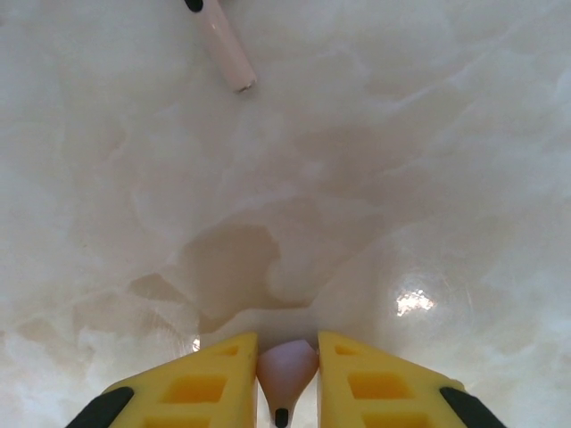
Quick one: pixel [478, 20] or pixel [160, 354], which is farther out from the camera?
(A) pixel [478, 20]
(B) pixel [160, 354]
B
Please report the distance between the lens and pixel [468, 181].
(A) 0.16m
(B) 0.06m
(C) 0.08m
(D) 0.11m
C
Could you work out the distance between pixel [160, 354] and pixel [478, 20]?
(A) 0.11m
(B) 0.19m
A
